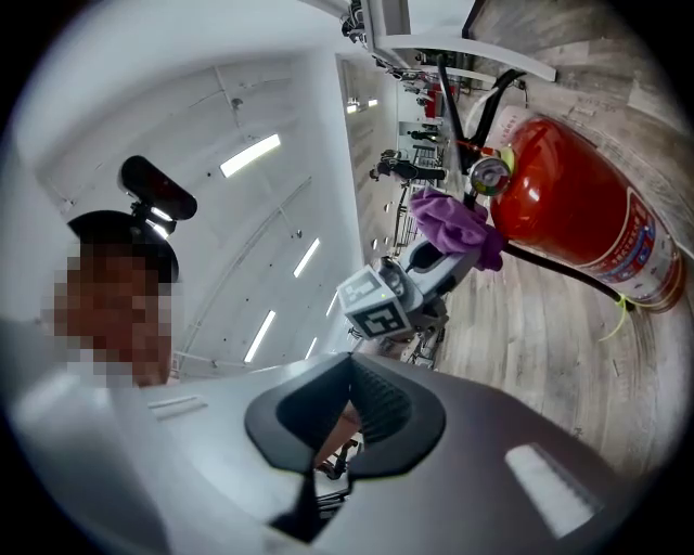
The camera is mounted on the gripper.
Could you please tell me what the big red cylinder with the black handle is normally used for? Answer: Putting out fires
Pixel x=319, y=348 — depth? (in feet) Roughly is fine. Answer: 20 feet.
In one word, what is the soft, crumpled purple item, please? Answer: Cloth
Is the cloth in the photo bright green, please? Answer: No, it's purple.
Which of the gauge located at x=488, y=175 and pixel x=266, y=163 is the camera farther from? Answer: Pixel x=266, y=163.
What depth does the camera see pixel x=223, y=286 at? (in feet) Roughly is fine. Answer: 8 feet.
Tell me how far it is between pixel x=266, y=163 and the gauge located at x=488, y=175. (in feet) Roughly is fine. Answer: 12 feet.
